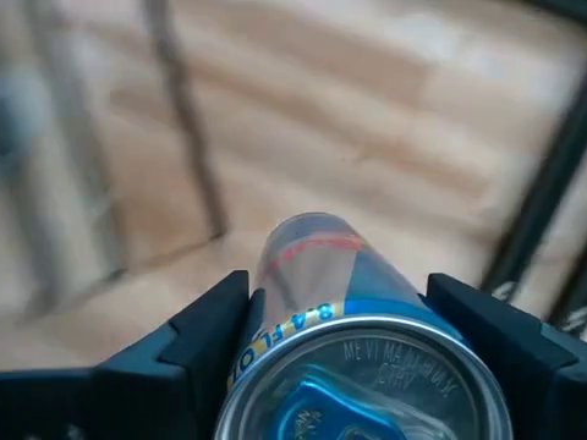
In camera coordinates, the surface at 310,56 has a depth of 301 millimeters.
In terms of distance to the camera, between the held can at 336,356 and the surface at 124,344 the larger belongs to the surface at 124,344.
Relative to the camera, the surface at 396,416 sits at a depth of 67 millimeters.
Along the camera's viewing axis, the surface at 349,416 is 66 millimeters out.
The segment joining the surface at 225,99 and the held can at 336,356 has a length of 282 millimeters.
